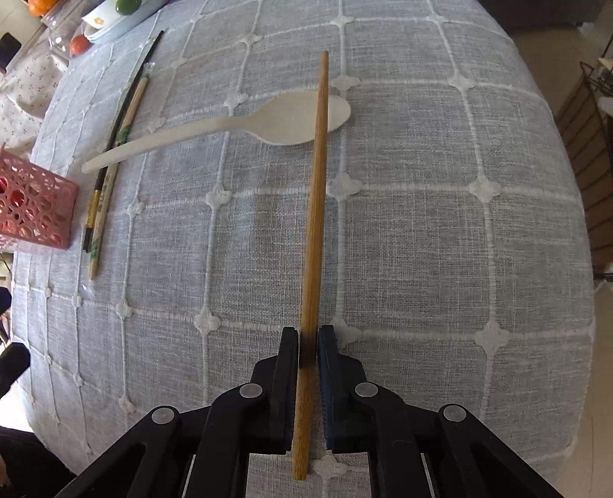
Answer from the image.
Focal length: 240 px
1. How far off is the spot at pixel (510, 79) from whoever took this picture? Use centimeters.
Depth: 11.8 centimeters.
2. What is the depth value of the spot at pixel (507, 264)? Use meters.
The spot at pixel (507, 264) sits about 0.109 meters away.
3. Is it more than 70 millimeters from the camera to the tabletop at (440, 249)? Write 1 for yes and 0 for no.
1
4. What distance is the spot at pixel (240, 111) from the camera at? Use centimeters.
I'd say 16.1 centimeters.
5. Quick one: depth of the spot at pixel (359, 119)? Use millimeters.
About 140 millimeters from the camera.
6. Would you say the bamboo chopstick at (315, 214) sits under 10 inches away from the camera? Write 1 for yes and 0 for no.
1
